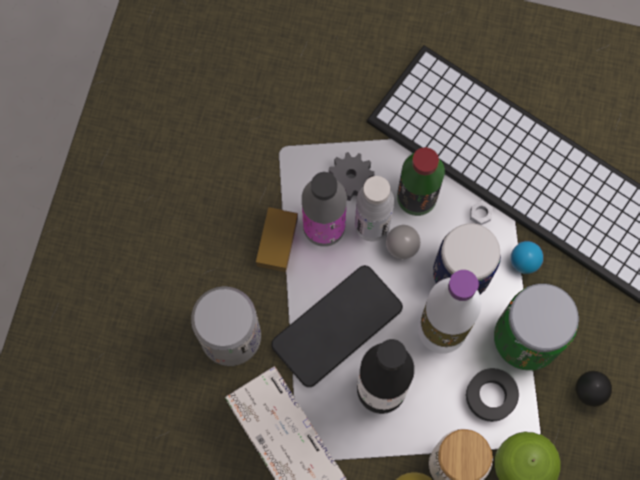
1. Tell me the distance between the camera and the keyboard at pixel <518, 166>. Measure in centimetres.
Roughly 148 cm.
2. distance camera the ball at pixel <403, 241>
Measure in centimetres.
Roughly 142 cm.
3. Depth to the jar at pixel <468, 254>, please. Measure in centimetres.
Roughly 136 cm.
4. what depth is the point at <517, 447> at
Measure in centimetres.
Roughly 133 cm.
5. Along the viewing direction, how far away is the point at <586, 213> (centimetres)?
Roughly 146 cm.
